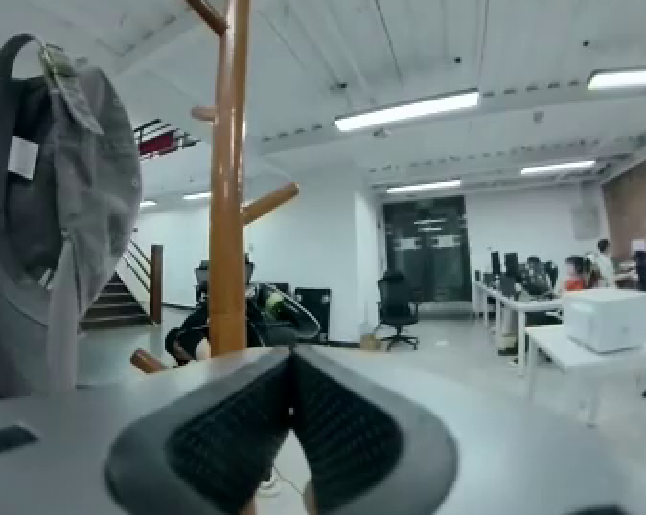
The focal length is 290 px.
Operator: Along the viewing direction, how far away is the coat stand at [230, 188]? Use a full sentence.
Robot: The camera sees the coat stand at [230, 188] at a depth of 234 millimeters.
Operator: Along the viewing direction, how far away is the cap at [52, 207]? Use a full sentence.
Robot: The camera sees the cap at [52, 207] at a depth of 175 millimeters.
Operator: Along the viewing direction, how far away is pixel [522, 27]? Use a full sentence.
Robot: The camera sees pixel [522, 27] at a depth of 1489 millimeters.
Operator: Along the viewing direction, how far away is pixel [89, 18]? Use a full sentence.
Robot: The camera sees pixel [89, 18] at a depth of 1135 millimeters.
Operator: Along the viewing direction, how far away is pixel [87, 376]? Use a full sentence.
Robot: The camera sees pixel [87, 376] at a depth of 2200 millimeters.
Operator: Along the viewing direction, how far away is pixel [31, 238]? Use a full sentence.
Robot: The camera sees pixel [31, 238] at a depth of 172 millimeters.
